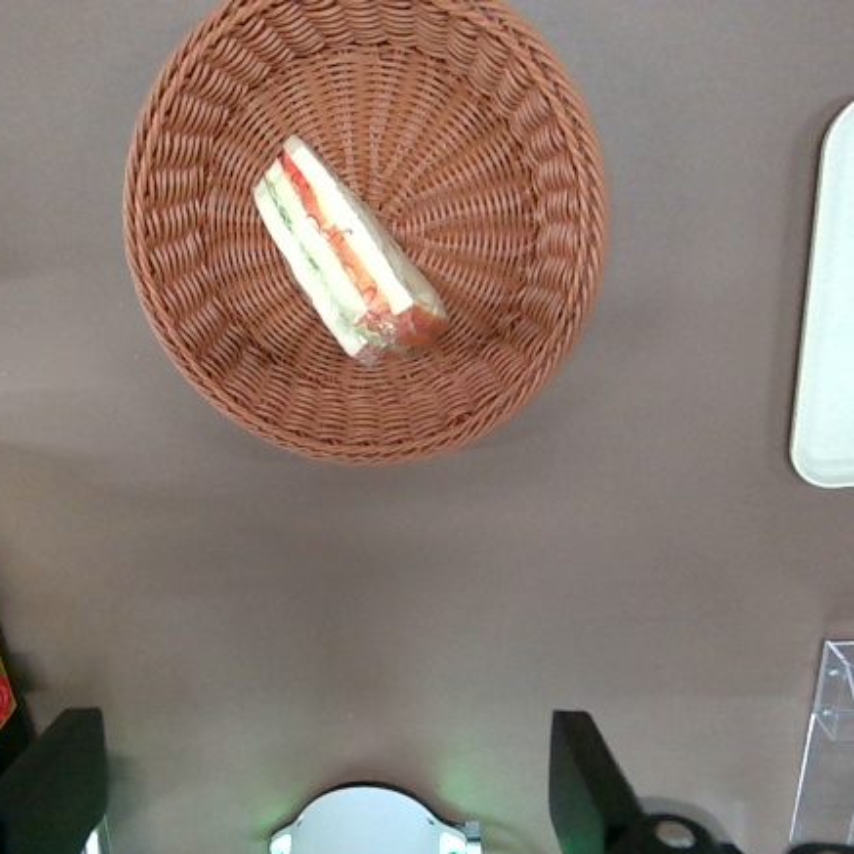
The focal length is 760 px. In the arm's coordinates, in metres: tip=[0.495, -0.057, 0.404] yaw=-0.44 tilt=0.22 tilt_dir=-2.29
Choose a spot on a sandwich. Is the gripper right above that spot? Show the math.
Sandwich: pixel (344, 256)
Spot straight below the gripper: (402, 350)
Offset right in the image ~ -0.030 m
Offset up in the image ~ 0.068 m
Image right, in the arm's axes = (cos(yaw), sin(yaw)) = (cos(-0.44), sin(-0.44)) = (0.905, -0.426)
Image up, in the arm's axes = (-sin(yaw), cos(yaw)) = (0.426, 0.905)
Move = offset right * image right + offset up * image up = -0.030 * (0.905, -0.426) + 0.068 * (0.426, 0.905) = (0.002, 0.074) m
New position = tip + move = (0.495, -0.057) + (0.002, 0.074) = (0.497, 0.017) m
Length of the move = sqrt(0.002**2 + 0.074**2) = 0.074 m
Lined up (within 0.02 m)? 0.074 >= 0.02, so no
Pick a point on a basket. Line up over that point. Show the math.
Basket: pixel (512, 331)
Spot straight below the gripper: (402, 350)
Offset right in the image ~ 0.074 m
Offset up in the image ~ 0.013 m
Image right, in the arm's axes = (cos(yaw), sin(yaw)) = (cos(-0.44), sin(-0.44)) = (0.905, -0.426)
Image up, in the arm's axes = (-sin(yaw), cos(yaw)) = (0.426, 0.905)
Move = offset right * image right + offset up * image up = 0.074 * (0.905, -0.426) + 0.013 * (0.426, 0.905) = (0.073, -0.020) m
New position = tip + move = (0.495, -0.057) + (0.073, -0.020) = (0.568, -0.077) m
Length of the move = sqrt(0.073**2 + (-0.020)**2) = 0.076 m
Lined up to begin with (within 0.02 m)? 0.076 >= 0.02, so no
